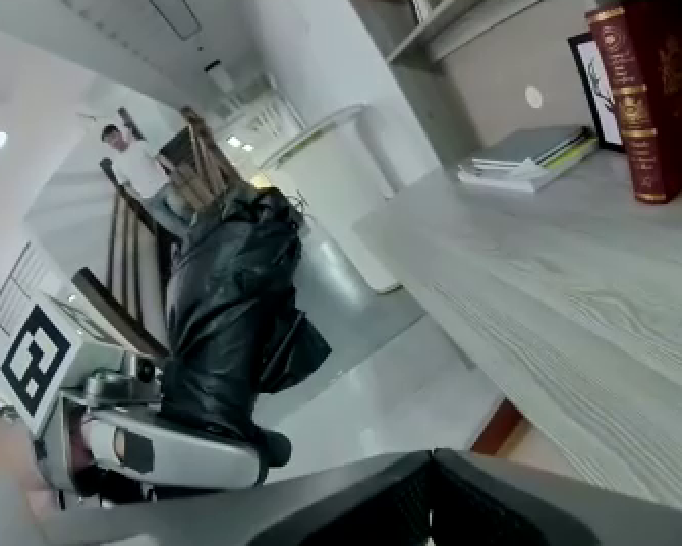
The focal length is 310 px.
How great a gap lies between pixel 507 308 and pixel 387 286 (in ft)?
3.68

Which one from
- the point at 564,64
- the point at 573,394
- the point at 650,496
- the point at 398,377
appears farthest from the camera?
the point at 398,377

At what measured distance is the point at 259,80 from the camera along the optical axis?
458.9 centimetres

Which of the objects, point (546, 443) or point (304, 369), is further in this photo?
point (546, 443)

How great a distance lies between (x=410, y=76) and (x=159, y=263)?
160.52 inches

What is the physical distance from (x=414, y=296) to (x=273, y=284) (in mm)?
259

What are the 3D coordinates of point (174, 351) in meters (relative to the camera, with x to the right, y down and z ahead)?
(-0.106, 0.046, 0.189)

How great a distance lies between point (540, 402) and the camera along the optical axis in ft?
0.59

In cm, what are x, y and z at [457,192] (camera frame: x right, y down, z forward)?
(25.1, -18.6, 64.9)

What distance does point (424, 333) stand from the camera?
1.10 meters

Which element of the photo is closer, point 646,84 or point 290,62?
point 646,84

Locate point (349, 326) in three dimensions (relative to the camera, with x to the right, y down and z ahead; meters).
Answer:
(0.032, 0.247, 1.420)

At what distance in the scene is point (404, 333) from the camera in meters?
1.10

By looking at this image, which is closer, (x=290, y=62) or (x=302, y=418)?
(x=302, y=418)

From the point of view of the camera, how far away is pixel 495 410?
300 mm

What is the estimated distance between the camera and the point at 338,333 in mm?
1435

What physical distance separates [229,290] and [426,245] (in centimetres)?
39.9

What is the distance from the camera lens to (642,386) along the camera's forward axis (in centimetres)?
13.1

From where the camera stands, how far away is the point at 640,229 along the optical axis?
8.91 inches

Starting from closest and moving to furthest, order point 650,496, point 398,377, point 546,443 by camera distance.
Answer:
point 650,496, point 546,443, point 398,377

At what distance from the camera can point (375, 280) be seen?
141.6cm

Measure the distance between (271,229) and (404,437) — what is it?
109.3 cm

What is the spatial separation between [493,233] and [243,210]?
0.35 meters
